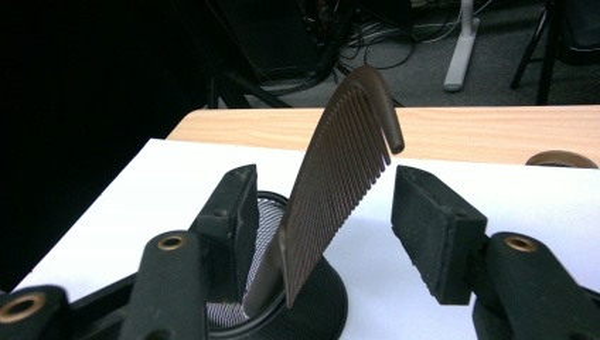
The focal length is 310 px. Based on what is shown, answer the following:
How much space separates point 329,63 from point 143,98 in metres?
0.902

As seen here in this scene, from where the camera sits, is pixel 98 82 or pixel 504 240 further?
pixel 98 82

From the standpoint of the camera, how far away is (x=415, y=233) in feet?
0.286

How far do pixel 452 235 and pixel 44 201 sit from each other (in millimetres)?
1293

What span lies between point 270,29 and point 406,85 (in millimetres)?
681

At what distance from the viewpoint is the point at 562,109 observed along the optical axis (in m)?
0.297

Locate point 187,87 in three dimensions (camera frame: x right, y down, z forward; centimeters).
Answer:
(-54.6, -40.1, 149.7)

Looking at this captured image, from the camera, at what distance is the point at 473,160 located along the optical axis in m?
0.296

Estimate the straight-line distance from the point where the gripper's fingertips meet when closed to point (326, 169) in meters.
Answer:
0.007

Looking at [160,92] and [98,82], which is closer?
[98,82]

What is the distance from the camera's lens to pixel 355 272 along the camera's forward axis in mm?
245

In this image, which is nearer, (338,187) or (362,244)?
(338,187)

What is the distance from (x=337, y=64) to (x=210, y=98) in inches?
27.40

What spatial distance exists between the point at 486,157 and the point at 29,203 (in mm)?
1251

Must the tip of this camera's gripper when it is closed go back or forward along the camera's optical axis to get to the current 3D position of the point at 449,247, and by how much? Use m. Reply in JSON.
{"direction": "back", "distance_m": 0.040}

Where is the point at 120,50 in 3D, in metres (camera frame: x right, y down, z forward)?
(-0.694, -0.462, 1.187)

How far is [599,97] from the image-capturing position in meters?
1.018

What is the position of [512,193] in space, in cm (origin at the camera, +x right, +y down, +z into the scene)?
(16.7, 1.9, 23.9)

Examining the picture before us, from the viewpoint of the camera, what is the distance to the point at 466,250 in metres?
0.071

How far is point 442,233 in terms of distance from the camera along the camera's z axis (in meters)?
0.073

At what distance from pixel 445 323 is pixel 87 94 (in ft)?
4.244

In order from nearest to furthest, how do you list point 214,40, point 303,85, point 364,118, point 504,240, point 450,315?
1. point 504,240
2. point 364,118
3. point 450,315
4. point 214,40
5. point 303,85

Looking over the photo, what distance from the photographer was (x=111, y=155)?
3.929ft

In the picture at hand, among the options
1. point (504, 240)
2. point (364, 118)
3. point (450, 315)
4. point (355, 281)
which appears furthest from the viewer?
point (355, 281)

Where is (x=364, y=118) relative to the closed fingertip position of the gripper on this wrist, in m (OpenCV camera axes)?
(0.010, -0.022, -0.022)

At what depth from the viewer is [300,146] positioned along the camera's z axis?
1.301ft

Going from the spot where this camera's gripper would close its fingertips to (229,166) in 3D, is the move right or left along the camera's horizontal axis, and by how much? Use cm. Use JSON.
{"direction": "left", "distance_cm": 9.8}
